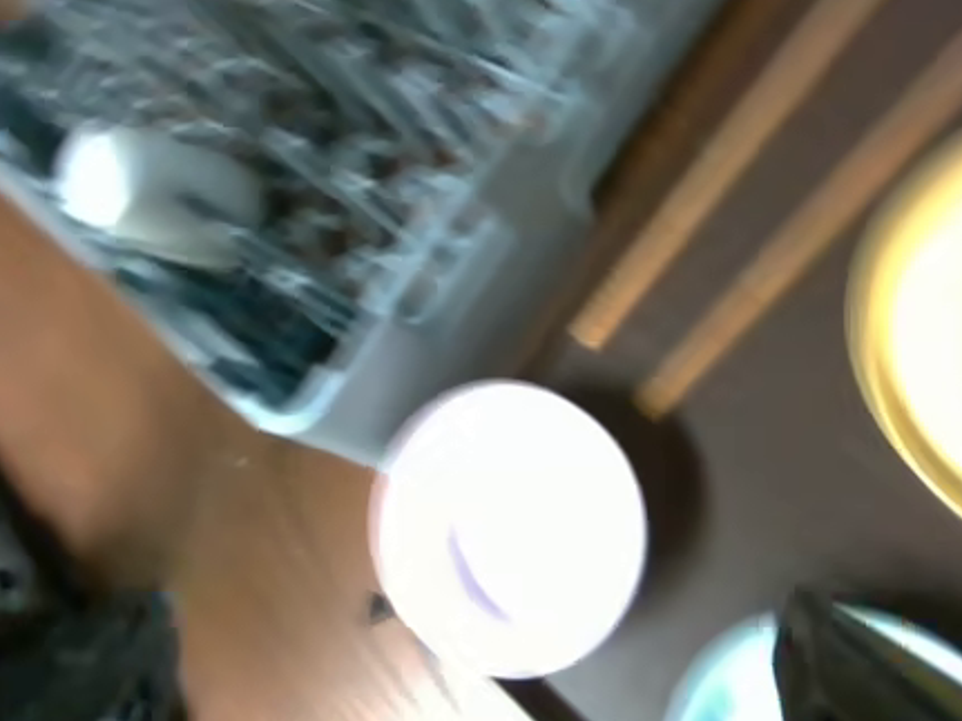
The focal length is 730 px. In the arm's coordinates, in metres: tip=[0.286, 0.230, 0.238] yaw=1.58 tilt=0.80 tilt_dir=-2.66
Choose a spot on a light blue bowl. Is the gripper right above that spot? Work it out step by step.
Light blue bowl: at (728, 677)
Where the gripper would land: (709, 601)
Offset right in the picture: about 0.007 m
Offset up in the picture: about -0.029 m
Picture right, in the arm's axes = (cos(yaw), sin(yaw)) = (cos(1.58), sin(1.58)) = (-0.009, 1.000)
Picture up, in the arm's axes = (-sin(yaw), cos(yaw)) = (-1.000, -0.009)
Move = offset right * picture right + offset up * picture up = 0.007 * (-0.009, 1.000) + (-0.029) * (-1.000, -0.009) = (0.029, 0.007) m
Goal = tip + move = (0.286, 0.230) + (0.029, 0.007) = (0.315, 0.237) m
Length of the move = sqrt(0.029^2 + 0.007^2) = 0.030 m
Lined up (within 0.02 m)? 0.030 >= 0.02, so no
